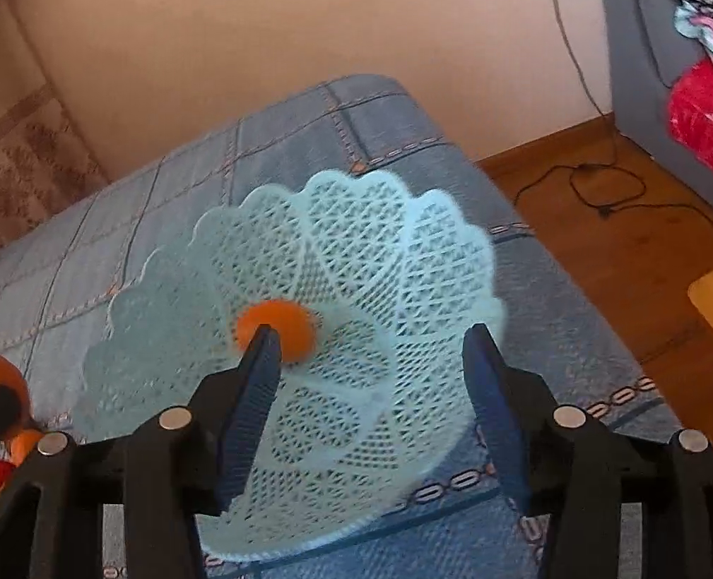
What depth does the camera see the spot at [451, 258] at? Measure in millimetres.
Approximately 199 millimetres
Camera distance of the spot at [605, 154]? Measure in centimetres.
Approximately 128.3 centimetres
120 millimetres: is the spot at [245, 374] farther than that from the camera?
Nope
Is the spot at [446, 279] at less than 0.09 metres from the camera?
Nope
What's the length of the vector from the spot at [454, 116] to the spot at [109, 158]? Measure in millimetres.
Approximately 1078 millimetres
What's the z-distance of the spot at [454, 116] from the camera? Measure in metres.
Approximately 1.239 metres
